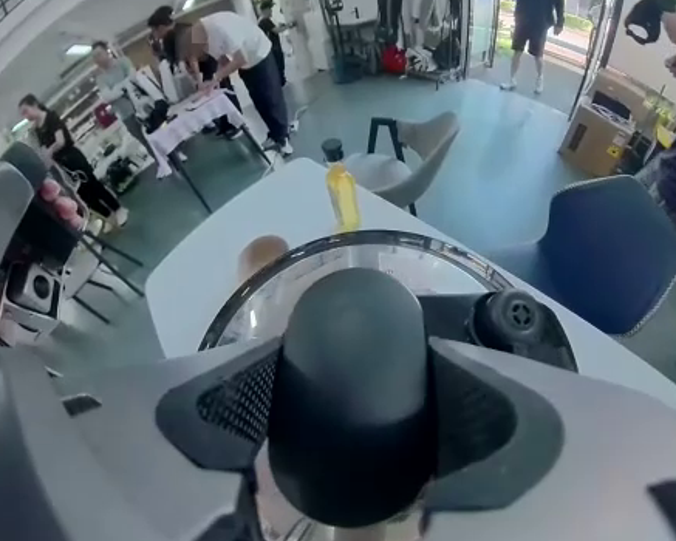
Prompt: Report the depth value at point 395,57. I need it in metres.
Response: 2.68 meters.

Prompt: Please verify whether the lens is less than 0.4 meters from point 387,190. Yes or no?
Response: No.

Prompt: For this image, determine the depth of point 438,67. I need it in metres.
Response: 2.38 meters.

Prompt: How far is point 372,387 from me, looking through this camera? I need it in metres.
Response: 0.19 meters.

